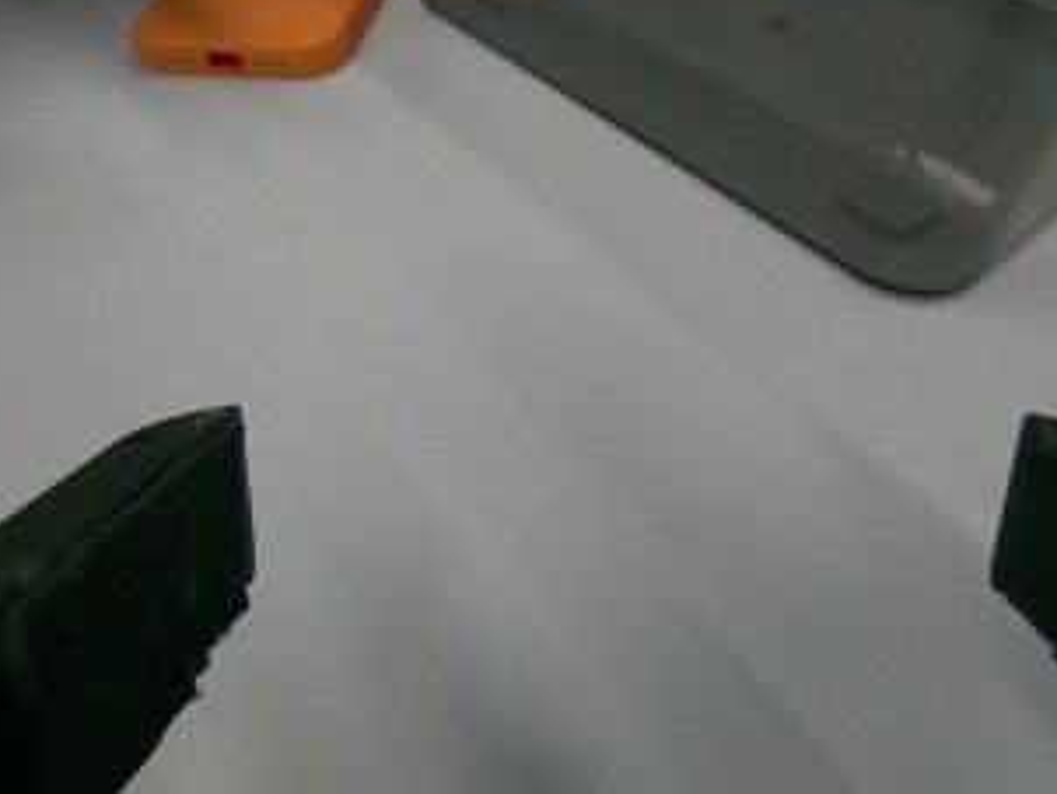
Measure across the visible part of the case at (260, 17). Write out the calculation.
Actual size ~ 8.1 cm
Edge pixels: (138, 17), (372, 17)
Apparent size = 372 - 138 = 234 px
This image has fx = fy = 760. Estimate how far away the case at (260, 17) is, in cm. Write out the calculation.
Distance = focal length * actual size / apparent size = 760 * 8.1 / 234 = 26.3 cm
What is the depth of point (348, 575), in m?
0.142
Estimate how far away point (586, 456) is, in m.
0.157
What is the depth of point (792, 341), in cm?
17.4
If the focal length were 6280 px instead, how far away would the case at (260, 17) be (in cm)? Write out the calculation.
Distance = focal length * actual size / apparent size = 6280 * 8.1 / 234 = 217.4 cm
